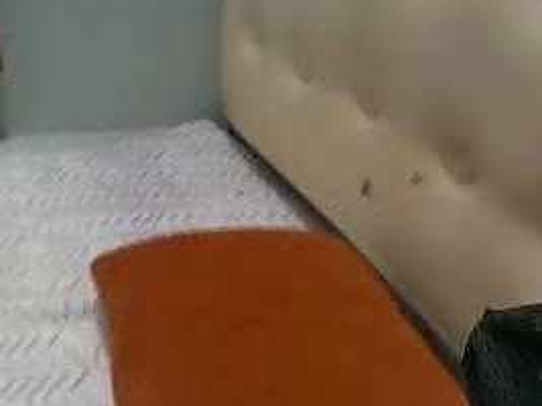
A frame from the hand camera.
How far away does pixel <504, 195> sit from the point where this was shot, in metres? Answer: 0.601
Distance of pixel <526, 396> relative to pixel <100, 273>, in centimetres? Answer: 63.1
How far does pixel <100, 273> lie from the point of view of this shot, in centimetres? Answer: 69.6
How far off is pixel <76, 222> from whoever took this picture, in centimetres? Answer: 91.0
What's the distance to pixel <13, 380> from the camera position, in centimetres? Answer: 63.5
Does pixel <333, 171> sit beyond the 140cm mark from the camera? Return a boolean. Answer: False
